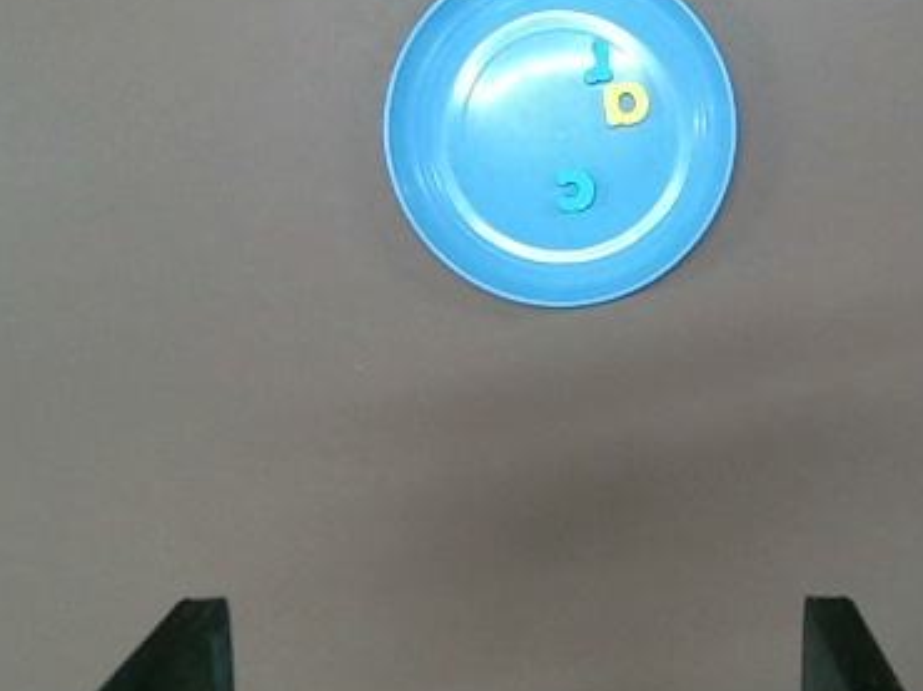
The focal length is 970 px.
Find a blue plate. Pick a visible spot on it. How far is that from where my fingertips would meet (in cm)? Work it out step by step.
Where the fingertips would meet: at (520, 618), depth ≈ 16.4 cm
Blue plate: at (560, 103), depth ≈ 55.8 cm
Ahead = object depth - fingertip depth = 55.8 - 16.4 = 39.4 cm
Right of the fingertips ≈ -0.2 cm
Down from the fingertips ≈ -14.8 cm
Distance = sqrt(ahead^2 + right^2 + down^2) = sqrt(39.4^2 + (-0.2)^2 + (-14.8)^2) = 42.1 cm
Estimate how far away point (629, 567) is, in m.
0.593
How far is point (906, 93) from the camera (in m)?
0.557
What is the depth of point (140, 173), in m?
0.574
